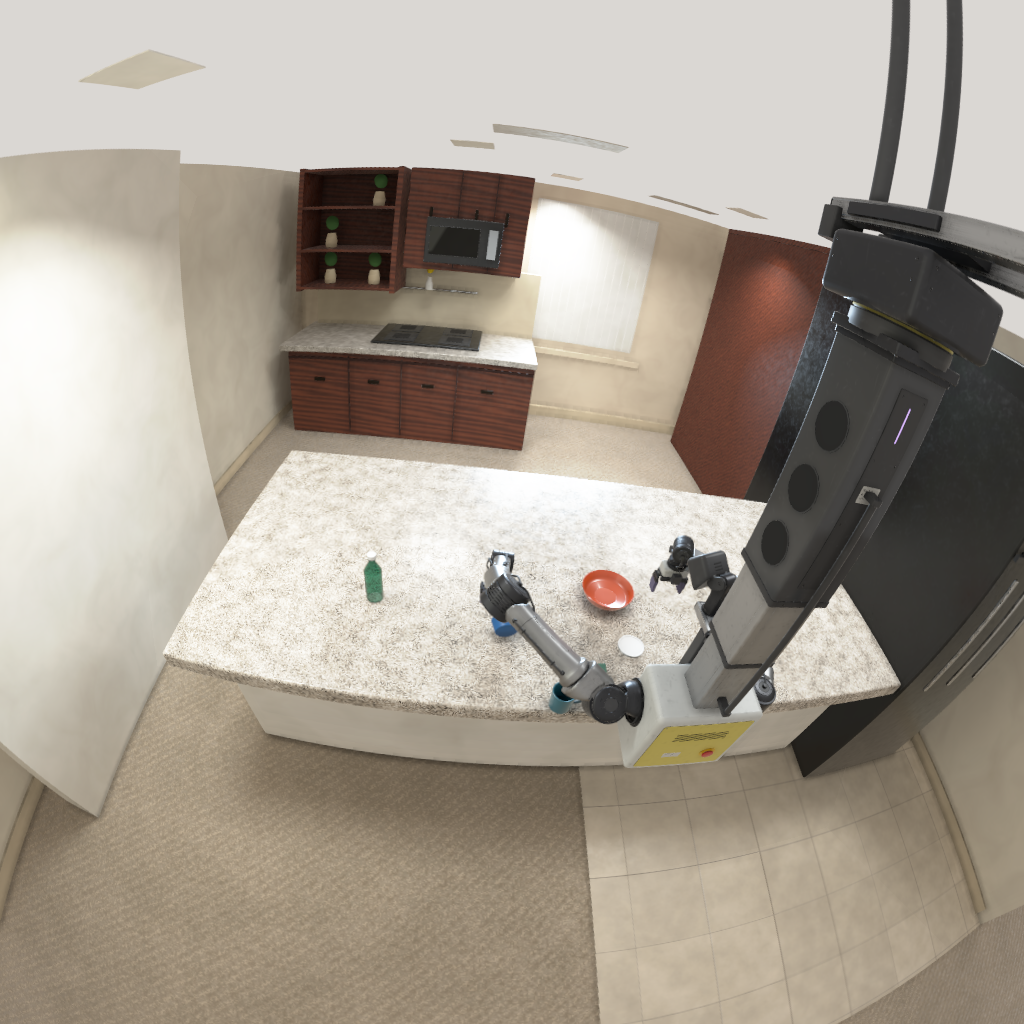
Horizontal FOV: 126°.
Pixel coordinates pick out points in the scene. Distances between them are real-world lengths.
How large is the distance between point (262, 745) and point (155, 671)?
0.849 metres

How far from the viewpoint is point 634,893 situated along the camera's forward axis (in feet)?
5.213

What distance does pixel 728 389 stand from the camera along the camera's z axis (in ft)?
13.643

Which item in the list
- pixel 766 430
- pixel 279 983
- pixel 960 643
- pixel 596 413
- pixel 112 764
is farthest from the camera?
pixel 596 413

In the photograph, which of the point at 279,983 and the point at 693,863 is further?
the point at 693,863

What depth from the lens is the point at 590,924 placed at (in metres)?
1.469

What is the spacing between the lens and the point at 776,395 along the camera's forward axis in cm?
334.7

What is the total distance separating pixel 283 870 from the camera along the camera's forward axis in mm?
1466

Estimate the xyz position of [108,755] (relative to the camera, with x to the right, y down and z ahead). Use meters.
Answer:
(-2.062, 1.244, 1.512)

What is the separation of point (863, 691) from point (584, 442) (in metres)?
4.012

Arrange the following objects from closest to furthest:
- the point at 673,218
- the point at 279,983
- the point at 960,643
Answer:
1. the point at 279,983
2. the point at 960,643
3. the point at 673,218

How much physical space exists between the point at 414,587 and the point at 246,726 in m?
1.340

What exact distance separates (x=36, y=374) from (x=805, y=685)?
3.339 metres

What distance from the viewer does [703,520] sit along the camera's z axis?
246.4cm

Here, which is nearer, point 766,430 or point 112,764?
point 112,764

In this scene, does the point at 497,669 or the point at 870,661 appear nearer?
the point at 497,669

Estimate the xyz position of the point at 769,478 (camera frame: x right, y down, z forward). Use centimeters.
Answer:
(184.1, -24.0, 298.4)

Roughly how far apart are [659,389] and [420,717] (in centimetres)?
486.5

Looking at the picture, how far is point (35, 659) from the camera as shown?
112.7cm

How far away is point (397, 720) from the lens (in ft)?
6.016

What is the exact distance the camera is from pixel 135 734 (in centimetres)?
175.1

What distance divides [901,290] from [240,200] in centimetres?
435.7

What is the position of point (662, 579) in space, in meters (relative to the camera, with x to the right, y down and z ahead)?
(0.505, 0.226, 1.499)
